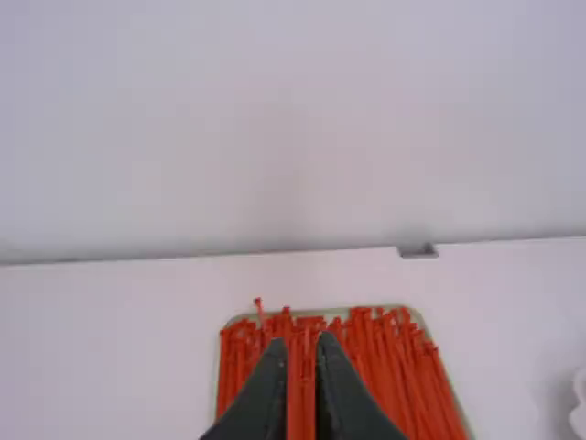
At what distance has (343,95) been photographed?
46.9 centimetres

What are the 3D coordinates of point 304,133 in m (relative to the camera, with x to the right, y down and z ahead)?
(0.005, -0.125, 0.495)

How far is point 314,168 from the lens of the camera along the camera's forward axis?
1.734 feet

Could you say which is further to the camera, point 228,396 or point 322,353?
point 228,396

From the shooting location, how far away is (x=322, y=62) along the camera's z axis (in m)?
0.442

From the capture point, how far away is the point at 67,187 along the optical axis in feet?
1.665

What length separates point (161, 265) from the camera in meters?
0.556

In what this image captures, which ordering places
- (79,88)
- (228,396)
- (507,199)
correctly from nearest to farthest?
(228,396)
(79,88)
(507,199)

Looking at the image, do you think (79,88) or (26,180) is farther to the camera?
(26,180)

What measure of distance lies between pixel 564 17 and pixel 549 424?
0.475 m

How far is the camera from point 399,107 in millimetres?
485

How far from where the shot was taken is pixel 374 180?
0.550 m

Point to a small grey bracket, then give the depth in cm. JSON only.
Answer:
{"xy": [417, 249], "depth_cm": 62.8}

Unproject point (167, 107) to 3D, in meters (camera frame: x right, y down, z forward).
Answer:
(-0.172, -0.148, 0.456)

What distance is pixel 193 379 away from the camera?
409mm

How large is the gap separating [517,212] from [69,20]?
27.53 inches

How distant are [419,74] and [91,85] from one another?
0.412 m

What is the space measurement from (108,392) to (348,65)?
47.6 cm
